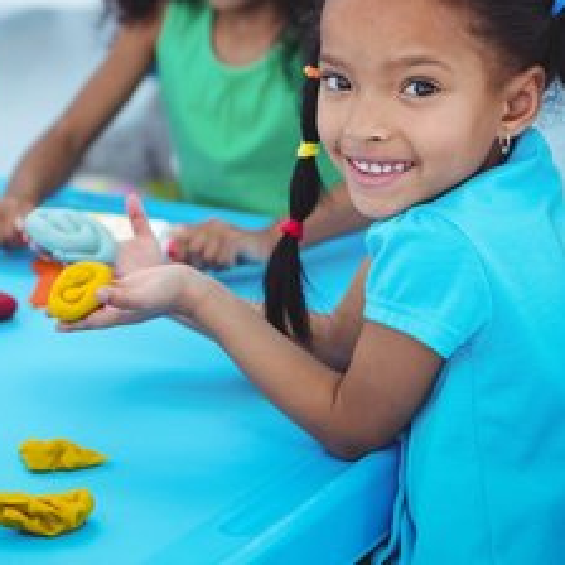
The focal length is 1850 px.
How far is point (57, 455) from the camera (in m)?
1.16
